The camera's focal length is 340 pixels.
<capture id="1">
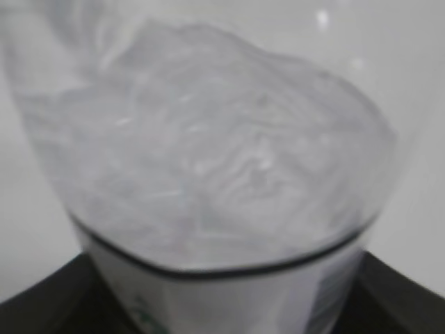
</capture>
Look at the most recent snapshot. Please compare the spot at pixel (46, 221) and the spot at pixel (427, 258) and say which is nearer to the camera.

spot at pixel (46, 221)

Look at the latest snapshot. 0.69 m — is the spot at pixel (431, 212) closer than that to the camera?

yes

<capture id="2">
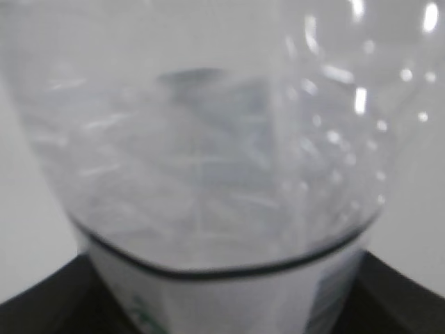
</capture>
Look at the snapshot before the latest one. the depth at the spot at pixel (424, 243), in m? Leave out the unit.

0.34

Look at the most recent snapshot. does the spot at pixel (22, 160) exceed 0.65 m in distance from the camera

no

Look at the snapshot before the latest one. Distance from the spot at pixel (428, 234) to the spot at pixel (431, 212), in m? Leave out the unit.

0.02

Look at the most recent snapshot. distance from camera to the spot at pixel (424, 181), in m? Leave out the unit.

0.32

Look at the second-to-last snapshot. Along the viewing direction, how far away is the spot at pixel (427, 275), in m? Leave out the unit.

0.34

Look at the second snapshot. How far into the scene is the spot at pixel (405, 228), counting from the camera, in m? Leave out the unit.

0.31

